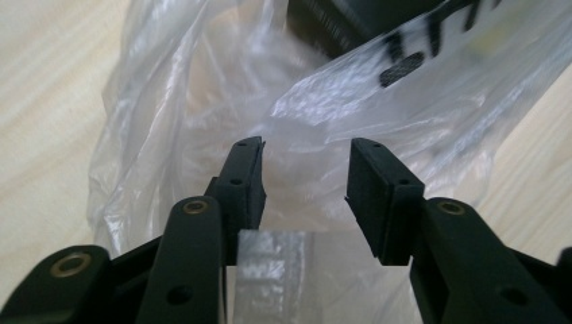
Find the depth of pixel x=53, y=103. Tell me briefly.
About 13.8 cm from the camera.
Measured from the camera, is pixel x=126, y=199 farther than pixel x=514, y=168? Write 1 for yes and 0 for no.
0
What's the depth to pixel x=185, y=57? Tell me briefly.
14.7 cm.
